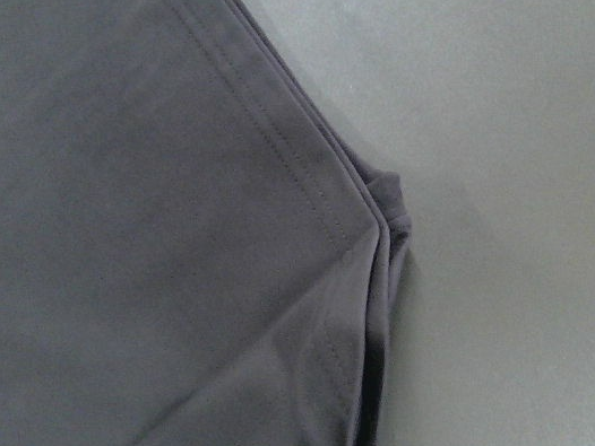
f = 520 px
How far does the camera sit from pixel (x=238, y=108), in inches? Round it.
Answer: About 9 inches
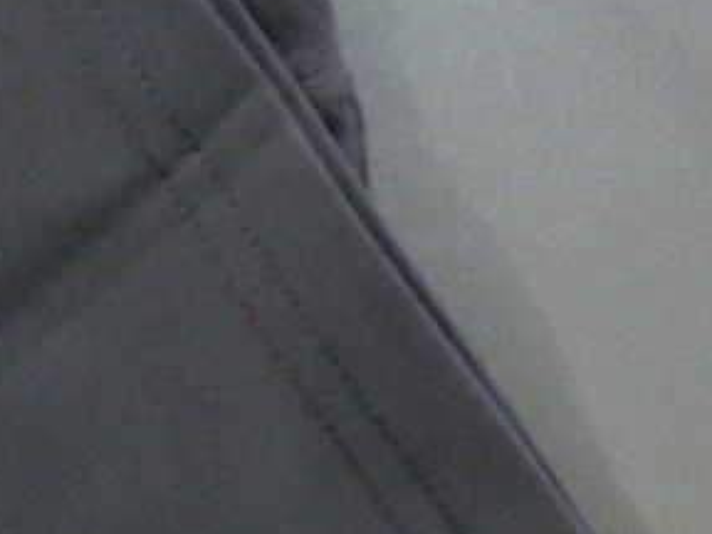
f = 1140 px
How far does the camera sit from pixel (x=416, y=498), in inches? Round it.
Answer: About 6 inches
